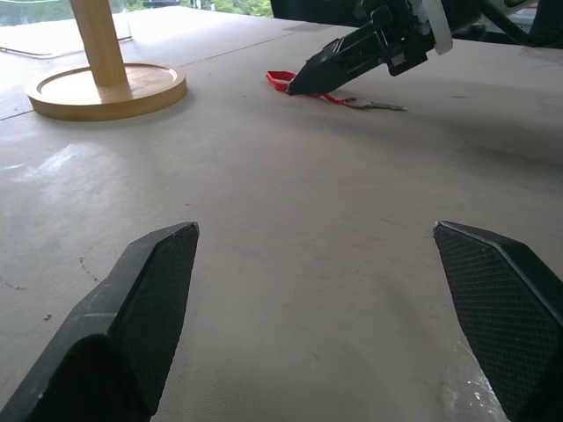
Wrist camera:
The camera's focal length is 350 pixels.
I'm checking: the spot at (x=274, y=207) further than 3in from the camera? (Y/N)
Y
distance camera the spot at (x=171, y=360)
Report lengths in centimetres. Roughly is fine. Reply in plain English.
In this image, the depth of the spot at (x=171, y=360) is roughly 8cm.
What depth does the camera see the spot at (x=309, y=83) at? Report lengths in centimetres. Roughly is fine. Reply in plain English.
The z-distance from the camera to the spot at (x=309, y=83) is 29cm.
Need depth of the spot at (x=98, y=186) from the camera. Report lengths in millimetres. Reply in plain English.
The spot at (x=98, y=186) has a depth from the camera of 186mm.
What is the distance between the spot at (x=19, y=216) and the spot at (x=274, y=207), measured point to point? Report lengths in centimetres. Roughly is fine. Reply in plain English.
A straight line from the spot at (x=19, y=216) to the spot at (x=274, y=207) would be 12cm long.
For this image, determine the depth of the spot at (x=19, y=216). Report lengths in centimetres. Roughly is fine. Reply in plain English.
The spot at (x=19, y=216) appears at a camera distance of 16cm.
